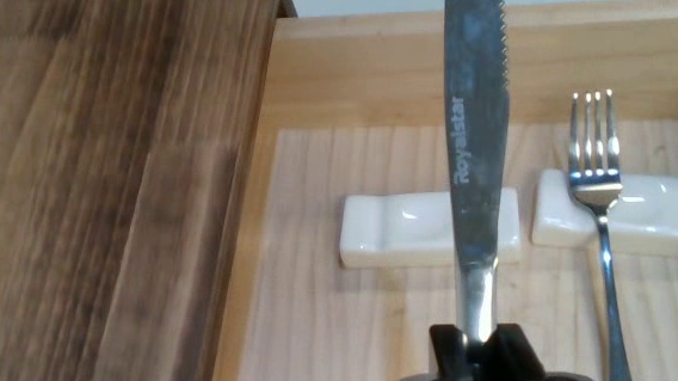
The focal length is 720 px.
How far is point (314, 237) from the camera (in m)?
0.456
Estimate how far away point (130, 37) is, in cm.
41.0
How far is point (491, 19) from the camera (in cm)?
16.7
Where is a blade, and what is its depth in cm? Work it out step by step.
Location: (475, 43)
Opposite edges: (447, 150), (503, 149)
Size in the image = √((503 - 447)² + (150 - 149)²) = 56 px
Real size ≈ 1.3 cm
Depth = focal length · real size / size in the image = 720 · 1.3 / 56 = 16.7 cm
